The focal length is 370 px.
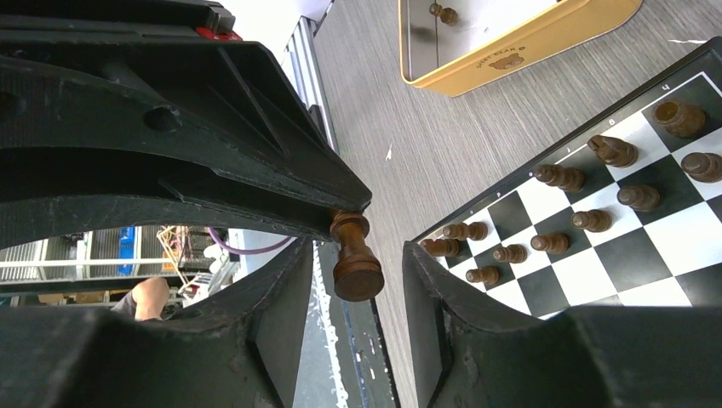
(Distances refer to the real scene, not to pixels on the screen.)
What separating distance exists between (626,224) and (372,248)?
0.969ft

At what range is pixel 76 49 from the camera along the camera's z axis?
9.1 centimetres

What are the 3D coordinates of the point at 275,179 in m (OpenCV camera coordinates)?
(-0.030, -0.009, 0.128)

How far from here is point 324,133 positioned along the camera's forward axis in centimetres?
59.2

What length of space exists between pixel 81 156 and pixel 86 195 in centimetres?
1.5

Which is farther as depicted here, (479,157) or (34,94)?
(479,157)

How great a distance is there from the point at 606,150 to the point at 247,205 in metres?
0.196

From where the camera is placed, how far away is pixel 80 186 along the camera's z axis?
11.0 cm

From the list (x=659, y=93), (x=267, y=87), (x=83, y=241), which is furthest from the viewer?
(x=83, y=241)

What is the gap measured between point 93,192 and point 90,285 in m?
4.038

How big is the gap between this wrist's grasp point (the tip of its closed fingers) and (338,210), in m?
0.017

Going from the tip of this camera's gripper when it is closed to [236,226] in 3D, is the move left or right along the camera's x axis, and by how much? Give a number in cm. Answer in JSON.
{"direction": "left", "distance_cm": 4.6}

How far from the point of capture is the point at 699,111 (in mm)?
199

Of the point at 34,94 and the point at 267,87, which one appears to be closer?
the point at 34,94

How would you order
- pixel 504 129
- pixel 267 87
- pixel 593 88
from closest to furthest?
1. pixel 267 87
2. pixel 593 88
3. pixel 504 129

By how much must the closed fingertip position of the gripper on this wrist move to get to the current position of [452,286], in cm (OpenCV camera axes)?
(2.6, 0.4, -5.6)

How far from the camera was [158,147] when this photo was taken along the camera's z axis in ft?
0.356

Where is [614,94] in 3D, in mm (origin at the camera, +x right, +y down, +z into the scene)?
(173, -76, 251)

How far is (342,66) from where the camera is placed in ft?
1.862

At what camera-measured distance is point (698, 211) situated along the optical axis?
7.85 inches

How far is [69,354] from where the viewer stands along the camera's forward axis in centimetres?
3.1

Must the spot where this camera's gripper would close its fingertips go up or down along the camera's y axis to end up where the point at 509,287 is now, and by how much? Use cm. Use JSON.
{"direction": "down", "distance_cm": 4.9}

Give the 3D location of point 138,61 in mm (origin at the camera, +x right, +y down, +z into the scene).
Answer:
(-66, -42, 107)

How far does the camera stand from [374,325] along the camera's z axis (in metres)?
0.464

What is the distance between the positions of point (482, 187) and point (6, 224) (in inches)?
12.48

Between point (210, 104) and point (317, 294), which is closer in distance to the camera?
point (210, 104)
